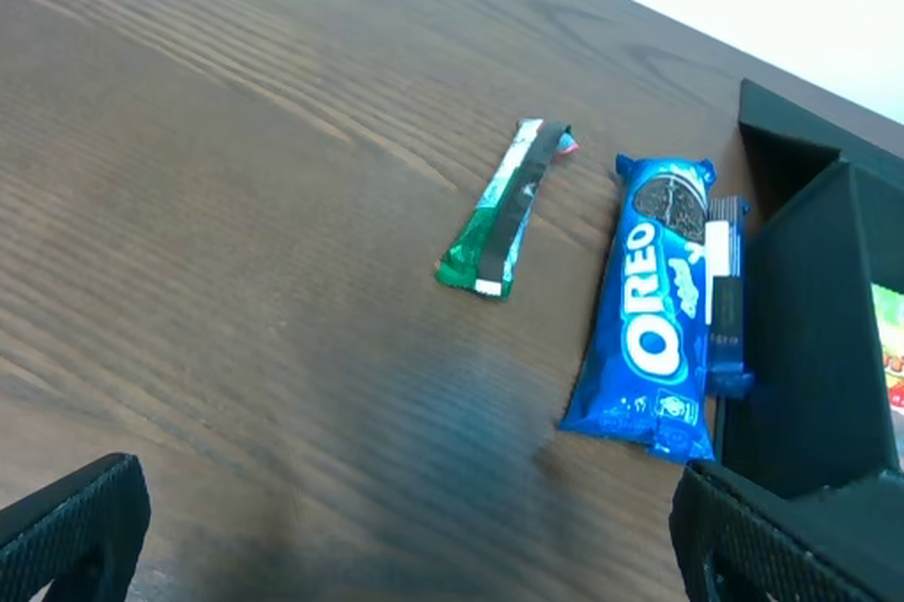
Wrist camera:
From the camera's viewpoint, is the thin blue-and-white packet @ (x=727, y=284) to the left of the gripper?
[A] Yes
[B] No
B
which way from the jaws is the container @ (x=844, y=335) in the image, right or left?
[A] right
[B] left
A
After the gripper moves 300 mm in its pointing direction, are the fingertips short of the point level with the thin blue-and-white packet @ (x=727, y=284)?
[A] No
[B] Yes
A
